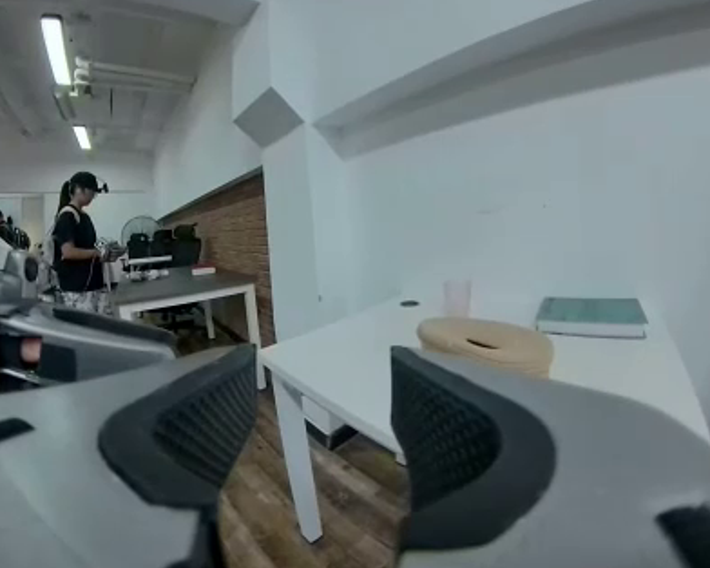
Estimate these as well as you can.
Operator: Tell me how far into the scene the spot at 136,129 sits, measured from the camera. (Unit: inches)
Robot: 136.0
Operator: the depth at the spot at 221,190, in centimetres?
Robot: 209.6
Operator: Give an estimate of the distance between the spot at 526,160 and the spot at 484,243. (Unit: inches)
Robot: 10.5
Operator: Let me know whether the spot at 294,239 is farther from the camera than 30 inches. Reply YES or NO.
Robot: YES
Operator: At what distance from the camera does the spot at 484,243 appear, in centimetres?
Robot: 79.8
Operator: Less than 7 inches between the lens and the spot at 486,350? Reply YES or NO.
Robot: NO
